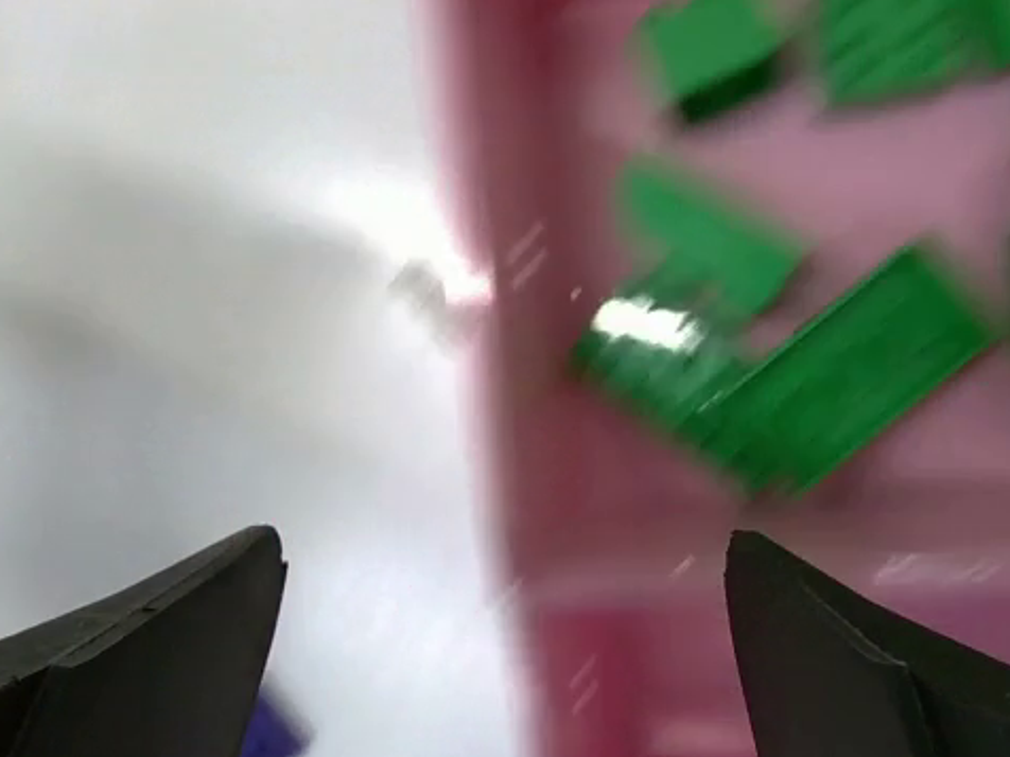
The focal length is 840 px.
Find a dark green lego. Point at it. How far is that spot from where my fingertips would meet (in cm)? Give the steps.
Where the fingertips would meet: at (499, 550), depth ~ 14.9 cm
Dark green lego: at (709, 45), depth ~ 19.1 cm
Ahead = object depth - fingertip depth = 19.1 - 14.9 = 4.2 cm
Right of the fingertips ~ 4.7 cm
Down from the fingertips ~ -11.1 cm
Total distance = sqrt(ahead**2 + right**2 + down**2) = sqrt(4.2**2 + 4.7**2 + (-11.1)**2) = 12.8 cm
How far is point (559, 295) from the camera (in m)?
0.231
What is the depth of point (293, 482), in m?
0.270
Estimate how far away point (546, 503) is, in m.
0.211
